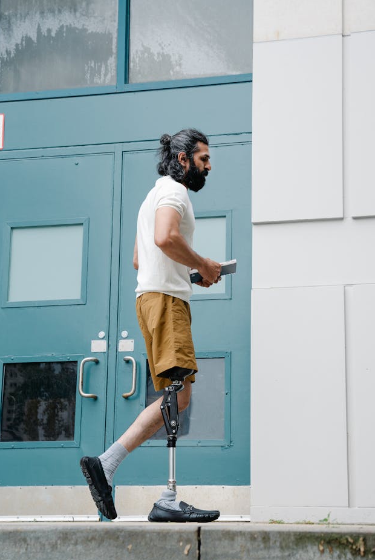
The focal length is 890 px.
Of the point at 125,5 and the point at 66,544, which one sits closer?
the point at 66,544

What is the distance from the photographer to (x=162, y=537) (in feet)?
11.0

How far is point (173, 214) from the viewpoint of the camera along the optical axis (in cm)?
406

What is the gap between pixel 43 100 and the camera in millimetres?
5972

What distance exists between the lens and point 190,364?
403 cm

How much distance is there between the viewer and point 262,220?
4264mm

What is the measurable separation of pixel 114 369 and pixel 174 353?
4.87 feet

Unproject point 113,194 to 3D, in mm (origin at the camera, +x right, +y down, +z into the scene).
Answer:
(-471, -543, 5675)

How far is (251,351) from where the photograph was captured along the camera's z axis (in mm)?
4129

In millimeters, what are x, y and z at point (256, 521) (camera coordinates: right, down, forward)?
(308, 1076, 3946)

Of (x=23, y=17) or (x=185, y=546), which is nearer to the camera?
(x=185, y=546)

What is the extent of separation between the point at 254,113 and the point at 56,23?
2.31 m

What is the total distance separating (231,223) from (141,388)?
115cm

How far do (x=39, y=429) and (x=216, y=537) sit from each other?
2370mm

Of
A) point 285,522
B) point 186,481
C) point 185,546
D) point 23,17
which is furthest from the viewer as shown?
point 23,17

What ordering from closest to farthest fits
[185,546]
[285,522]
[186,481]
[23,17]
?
[185,546] → [285,522] → [186,481] → [23,17]

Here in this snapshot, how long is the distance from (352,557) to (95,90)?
3695 millimetres

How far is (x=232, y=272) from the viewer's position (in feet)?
13.9

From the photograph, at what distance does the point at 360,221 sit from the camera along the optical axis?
13.7ft

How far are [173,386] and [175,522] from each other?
0.60 m

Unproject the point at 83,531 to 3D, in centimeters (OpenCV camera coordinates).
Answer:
(-40, 96, 340)

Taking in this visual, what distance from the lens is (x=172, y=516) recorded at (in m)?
3.90

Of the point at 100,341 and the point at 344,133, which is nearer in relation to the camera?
the point at 344,133
